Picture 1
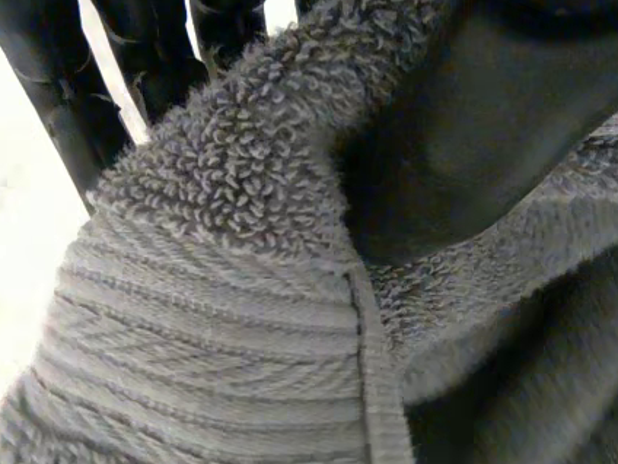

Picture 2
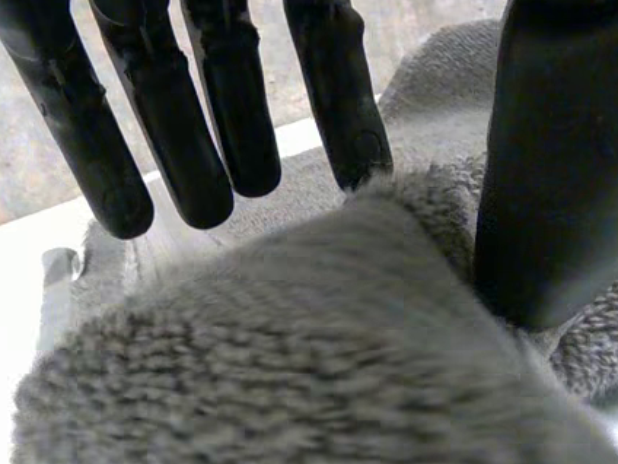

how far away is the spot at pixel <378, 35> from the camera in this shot about 661 mm
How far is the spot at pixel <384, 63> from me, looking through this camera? about 671 mm
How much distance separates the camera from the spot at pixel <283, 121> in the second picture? about 657 mm
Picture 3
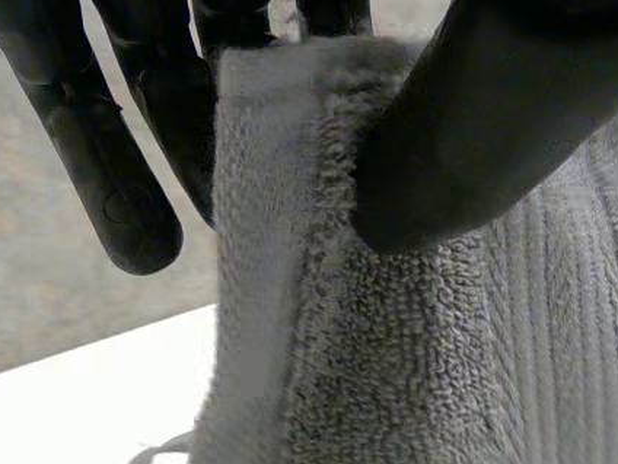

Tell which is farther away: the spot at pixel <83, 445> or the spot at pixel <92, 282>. the spot at pixel <92, 282>
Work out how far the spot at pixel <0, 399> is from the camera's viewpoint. about 504 mm
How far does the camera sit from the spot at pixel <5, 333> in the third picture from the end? about 573 mm
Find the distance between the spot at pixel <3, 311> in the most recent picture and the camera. about 558 mm
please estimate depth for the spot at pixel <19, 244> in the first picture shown about 580 mm
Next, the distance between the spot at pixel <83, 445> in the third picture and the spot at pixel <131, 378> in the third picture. about 95 mm
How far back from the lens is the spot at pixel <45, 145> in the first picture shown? about 591 mm
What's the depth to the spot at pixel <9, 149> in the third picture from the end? about 578 mm
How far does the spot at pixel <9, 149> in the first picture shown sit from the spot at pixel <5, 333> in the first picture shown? about 185 mm
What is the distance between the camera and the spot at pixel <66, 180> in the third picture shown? about 575 mm
